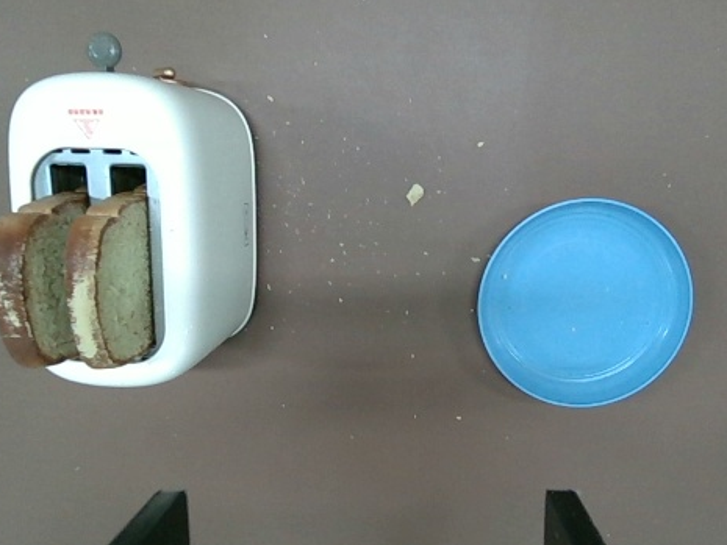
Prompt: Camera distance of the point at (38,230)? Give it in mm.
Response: ~377 mm

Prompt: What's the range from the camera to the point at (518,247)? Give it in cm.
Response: ~55 cm

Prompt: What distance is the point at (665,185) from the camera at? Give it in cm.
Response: ~54 cm

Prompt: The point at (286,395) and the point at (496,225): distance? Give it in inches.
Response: ~10 in

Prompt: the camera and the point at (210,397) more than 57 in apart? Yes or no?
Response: no

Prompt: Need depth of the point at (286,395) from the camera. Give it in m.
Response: ~0.61 m

